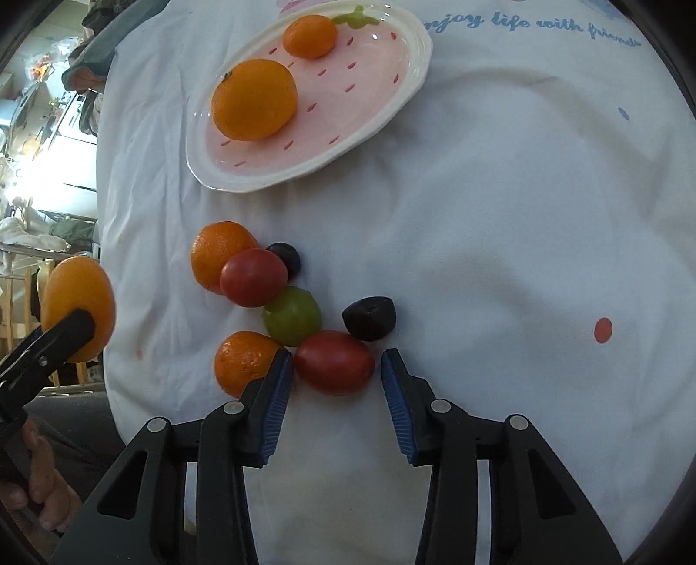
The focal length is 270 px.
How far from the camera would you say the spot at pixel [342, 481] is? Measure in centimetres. About 11.7 centimetres.
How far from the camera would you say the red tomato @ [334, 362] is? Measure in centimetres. About 11.4 centimetres.
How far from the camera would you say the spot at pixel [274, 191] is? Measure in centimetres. About 15.7 centimetres.
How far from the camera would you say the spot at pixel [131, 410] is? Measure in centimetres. About 19.4 centimetres.
